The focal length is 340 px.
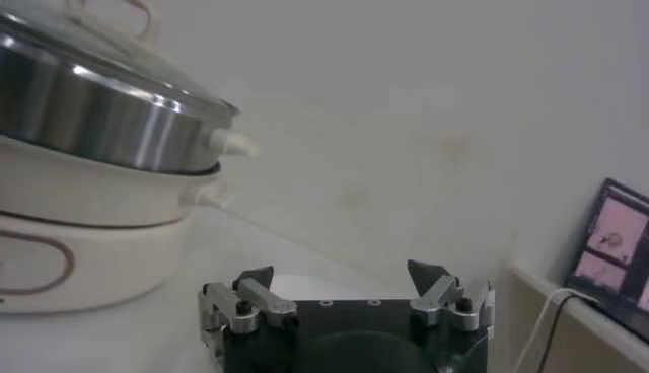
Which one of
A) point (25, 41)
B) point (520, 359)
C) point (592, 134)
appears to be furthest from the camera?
point (592, 134)

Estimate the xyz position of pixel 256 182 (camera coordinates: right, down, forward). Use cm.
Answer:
(-14.9, -2.1, 70.3)

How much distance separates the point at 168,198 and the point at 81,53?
0.133 m

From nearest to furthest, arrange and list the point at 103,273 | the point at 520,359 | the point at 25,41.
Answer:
the point at 25,41, the point at 103,273, the point at 520,359

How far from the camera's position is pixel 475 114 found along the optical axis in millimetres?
696

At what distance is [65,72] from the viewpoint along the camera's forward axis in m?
0.219

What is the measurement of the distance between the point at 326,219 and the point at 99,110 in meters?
0.518

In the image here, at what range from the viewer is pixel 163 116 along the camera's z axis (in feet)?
0.894

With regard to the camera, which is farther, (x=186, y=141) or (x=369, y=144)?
(x=369, y=144)

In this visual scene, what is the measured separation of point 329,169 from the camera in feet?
2.306

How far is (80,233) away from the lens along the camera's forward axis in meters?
0.266

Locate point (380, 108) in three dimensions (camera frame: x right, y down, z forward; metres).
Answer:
(0.111, -0.173, 0.688)

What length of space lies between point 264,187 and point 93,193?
1.474ft

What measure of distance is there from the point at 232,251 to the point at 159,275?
190 millimetres

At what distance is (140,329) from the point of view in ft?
1.031

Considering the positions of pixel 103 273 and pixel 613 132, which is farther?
pixel 613 132

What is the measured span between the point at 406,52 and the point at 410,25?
5.2cm

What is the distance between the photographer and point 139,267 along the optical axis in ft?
1.056

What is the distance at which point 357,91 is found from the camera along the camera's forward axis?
68.4 cm

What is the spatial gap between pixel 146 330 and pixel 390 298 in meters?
0.463

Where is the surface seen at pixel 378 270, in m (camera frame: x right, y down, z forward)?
(0.114, 0.170, 0.737)

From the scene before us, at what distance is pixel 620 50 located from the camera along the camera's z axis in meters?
0.691

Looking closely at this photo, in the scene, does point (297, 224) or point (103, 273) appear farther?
point (297, 224)
